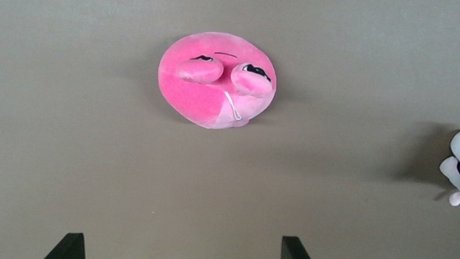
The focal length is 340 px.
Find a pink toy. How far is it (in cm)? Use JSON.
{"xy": [217, 79], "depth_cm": 45.9}
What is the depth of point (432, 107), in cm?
59.3
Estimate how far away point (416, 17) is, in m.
0.557
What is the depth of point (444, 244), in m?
0.659
